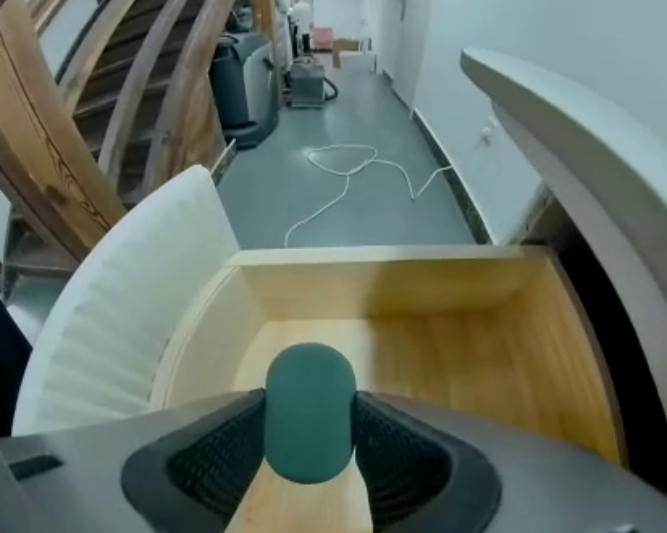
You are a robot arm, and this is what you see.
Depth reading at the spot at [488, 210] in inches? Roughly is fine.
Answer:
41 in
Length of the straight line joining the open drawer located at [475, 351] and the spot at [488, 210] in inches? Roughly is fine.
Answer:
41 in
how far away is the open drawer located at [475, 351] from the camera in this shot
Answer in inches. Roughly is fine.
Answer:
9 in
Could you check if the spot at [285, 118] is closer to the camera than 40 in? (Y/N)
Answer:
N
